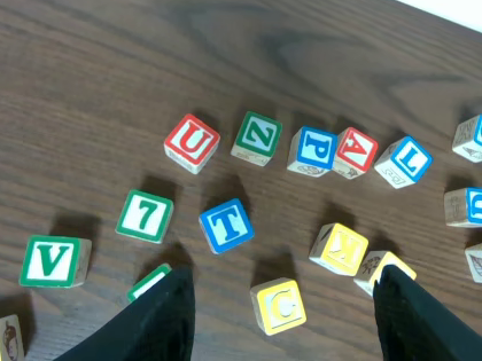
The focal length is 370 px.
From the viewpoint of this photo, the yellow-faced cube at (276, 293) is 257 millimetres away.
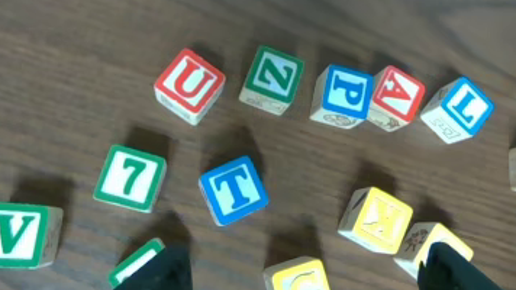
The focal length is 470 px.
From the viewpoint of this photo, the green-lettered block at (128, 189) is 248 millimetres away.
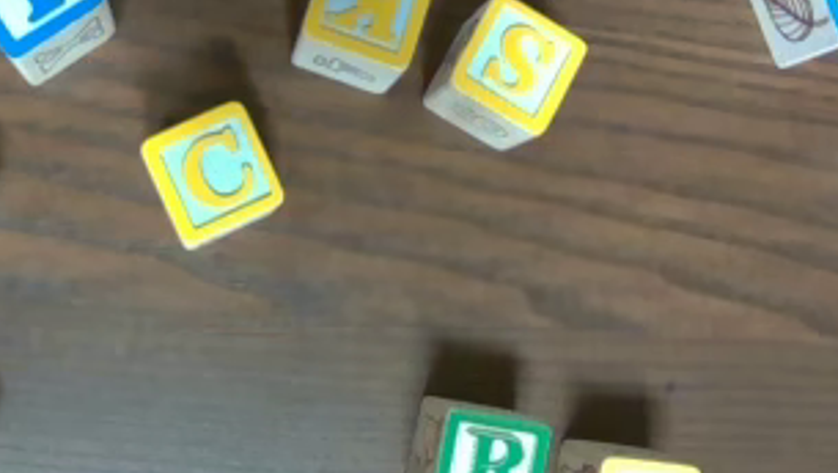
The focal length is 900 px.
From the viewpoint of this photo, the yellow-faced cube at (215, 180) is 234 millimetres away.
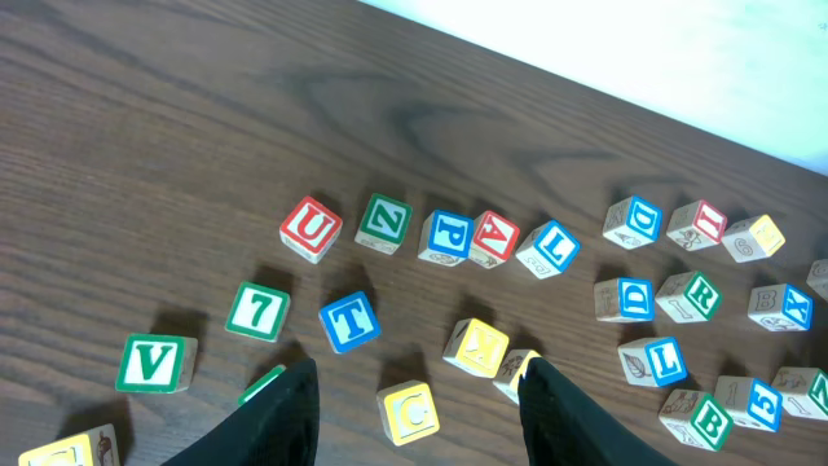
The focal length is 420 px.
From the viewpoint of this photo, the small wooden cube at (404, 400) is 258 millimetres away.
